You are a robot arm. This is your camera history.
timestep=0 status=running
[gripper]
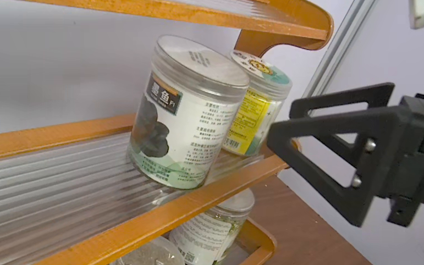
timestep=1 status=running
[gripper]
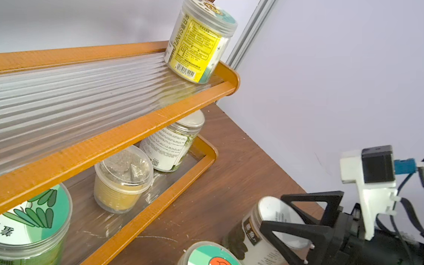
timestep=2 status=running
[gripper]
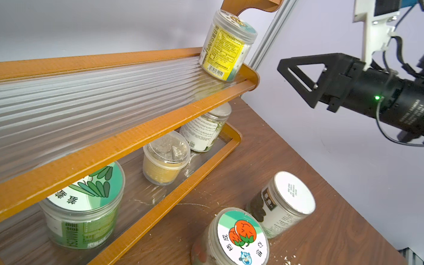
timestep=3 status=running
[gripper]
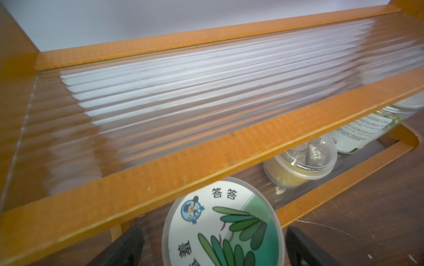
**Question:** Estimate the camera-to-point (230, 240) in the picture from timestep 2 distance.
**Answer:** It's roughly 24.6cm from the lens.

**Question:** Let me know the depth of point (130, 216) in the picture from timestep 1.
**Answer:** Depth: 34.1cm.

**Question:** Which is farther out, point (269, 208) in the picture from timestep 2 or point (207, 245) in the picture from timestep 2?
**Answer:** I'd go with point (269, 208) in the picture from timestep 2.

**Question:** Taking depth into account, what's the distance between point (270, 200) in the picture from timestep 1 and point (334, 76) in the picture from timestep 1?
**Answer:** Close to 44.5cm.

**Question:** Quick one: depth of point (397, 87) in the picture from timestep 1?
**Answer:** About 65.4cm from the camera.

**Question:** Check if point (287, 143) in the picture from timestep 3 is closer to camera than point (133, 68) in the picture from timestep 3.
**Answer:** yes

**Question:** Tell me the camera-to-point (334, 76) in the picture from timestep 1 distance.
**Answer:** The depth is 71.4cm.

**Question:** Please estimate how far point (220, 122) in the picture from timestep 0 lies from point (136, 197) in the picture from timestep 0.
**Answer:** roughly 9.2cm

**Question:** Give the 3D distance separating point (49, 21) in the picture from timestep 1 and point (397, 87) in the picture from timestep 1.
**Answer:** ~69.8cm

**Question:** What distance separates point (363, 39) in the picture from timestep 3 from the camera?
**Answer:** It's roughly 16.0cm from the lens.

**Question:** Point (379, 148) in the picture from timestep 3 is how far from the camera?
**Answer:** It's 27.1cm away.

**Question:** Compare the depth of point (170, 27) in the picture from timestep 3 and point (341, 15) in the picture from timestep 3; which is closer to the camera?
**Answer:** Point (341, 15) in the picture from timestep 3 is closer to the camera.

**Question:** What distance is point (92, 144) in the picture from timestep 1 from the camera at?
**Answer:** Close to 18.2cm.

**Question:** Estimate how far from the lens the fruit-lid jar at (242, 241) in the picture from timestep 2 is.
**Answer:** It's roughly 25.3cm from the lens.

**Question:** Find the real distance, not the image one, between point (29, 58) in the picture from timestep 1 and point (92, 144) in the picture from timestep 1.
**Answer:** The distance is about 12.7cm.

